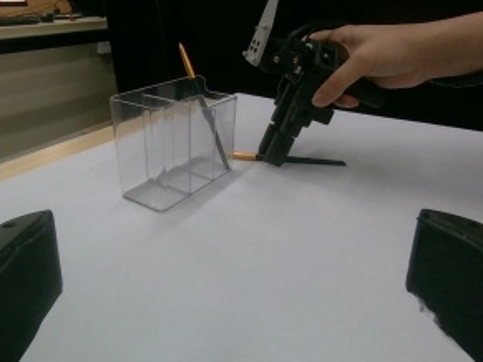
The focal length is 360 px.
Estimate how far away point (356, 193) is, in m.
0.373
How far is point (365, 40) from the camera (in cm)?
34.8
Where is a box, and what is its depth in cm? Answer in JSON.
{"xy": [175, 118], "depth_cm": 30.8}
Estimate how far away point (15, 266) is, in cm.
7.0
